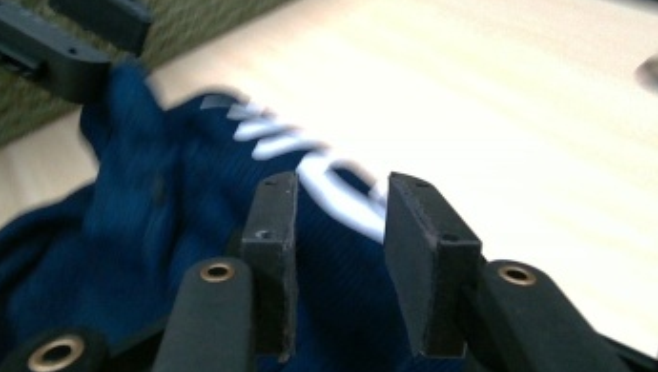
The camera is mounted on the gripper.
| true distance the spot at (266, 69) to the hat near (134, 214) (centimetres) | 18.9 |
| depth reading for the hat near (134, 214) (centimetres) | 16.2 |
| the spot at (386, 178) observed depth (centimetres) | 24.6 |
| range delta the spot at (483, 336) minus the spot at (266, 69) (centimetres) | -24.9 |
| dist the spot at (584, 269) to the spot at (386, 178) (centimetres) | 10.7 |
